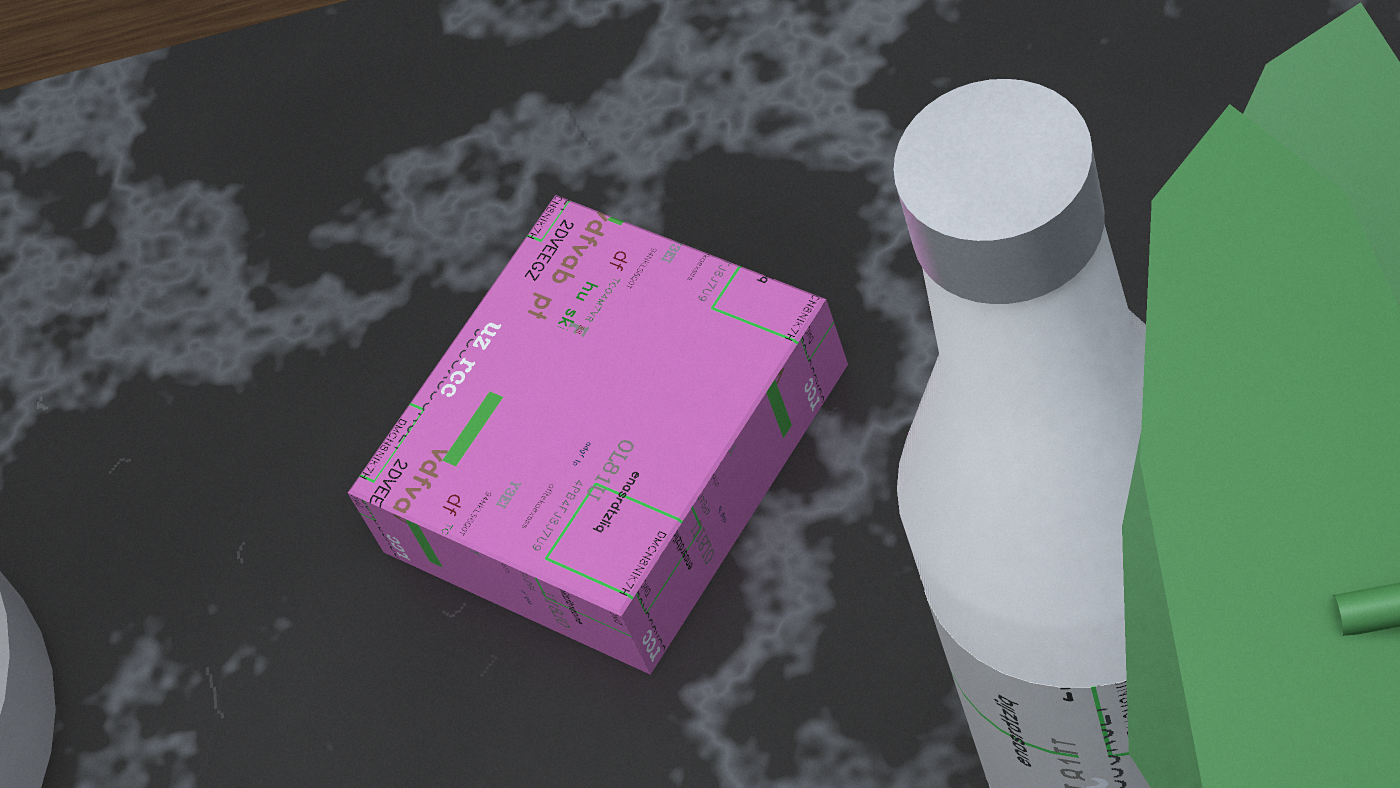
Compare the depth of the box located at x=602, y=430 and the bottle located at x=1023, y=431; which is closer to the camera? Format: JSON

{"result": "bottle"}

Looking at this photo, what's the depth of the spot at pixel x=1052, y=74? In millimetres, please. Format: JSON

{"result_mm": 779}

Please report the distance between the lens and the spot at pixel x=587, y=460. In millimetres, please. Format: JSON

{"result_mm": 713}

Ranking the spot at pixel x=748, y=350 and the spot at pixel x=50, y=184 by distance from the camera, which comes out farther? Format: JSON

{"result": "spot at pixel x=50, y=184"}

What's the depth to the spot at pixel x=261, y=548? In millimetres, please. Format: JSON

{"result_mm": 755}

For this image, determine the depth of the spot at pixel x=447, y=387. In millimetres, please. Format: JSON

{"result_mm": 732}

